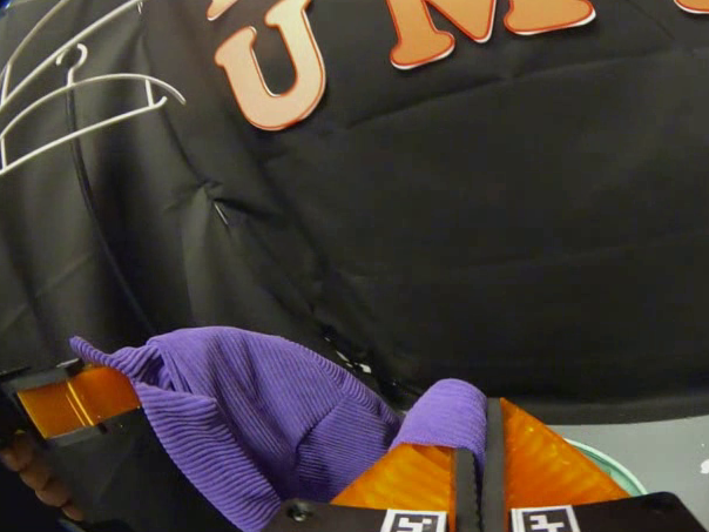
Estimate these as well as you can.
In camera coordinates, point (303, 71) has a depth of sixty-nine centimetres.
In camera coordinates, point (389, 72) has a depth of sixty-three centimetres.
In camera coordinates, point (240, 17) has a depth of sixty-eight centimetres.
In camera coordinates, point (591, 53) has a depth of forty-five centimetres.
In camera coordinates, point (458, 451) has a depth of ten centimetres.
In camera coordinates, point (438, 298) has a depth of eighty-six centimetres.
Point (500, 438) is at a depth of eleven centimetres.
